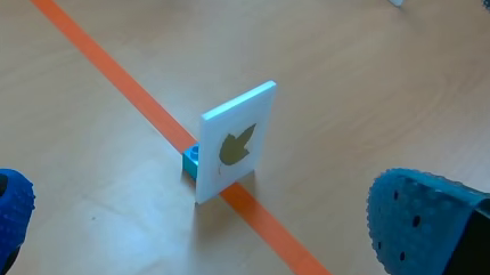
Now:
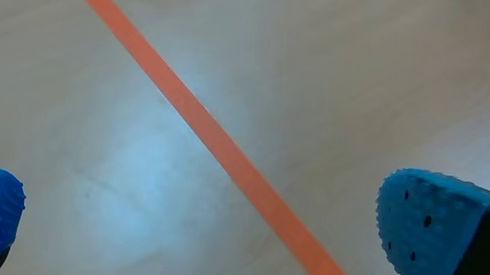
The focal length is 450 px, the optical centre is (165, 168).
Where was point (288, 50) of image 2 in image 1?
[261, 79]
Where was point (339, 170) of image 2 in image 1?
[312, 179]
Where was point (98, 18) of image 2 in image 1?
[92, 65]
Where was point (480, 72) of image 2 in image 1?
[431, 85]
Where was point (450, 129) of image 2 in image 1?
[408, 136]
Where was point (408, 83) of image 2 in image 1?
[368, 100]
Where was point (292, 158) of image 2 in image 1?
[270, 172]
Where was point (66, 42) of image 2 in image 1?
[66, 88]
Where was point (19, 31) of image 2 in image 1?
[24, 81]
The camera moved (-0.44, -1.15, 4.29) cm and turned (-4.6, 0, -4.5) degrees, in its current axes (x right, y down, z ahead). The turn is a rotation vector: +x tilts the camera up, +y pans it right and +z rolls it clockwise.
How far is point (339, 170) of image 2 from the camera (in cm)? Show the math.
In image 1: (312, 179)
Lens distortion: small
Corrected for the turn = (312, 179) rotated by (4.6, 0, 4.5) degrees = (312, 154)
Disparity in x = 312 - 339 = -27 px
Pixels from centre = 312 - 165 = 147 px
Depth = (focal length * move right - pixels from centre * move ahead) / disparity = (450 * (-0.44) - 147 * 4.29) / (-27) = (-198 - 630.63) / (-27) = -828.63 / (-27) = 30.7 cm
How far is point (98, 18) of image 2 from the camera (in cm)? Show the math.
In image 1: (92, 65)
Lens distortion: small
Corrected for the turn = (92, 65) rotated by (4.6, 0, 4.5) degrees = (100, 21)
Disparity in y = 21 - 18 = 3 px, too small to triangulate
Depth ≈ 35.9 cm
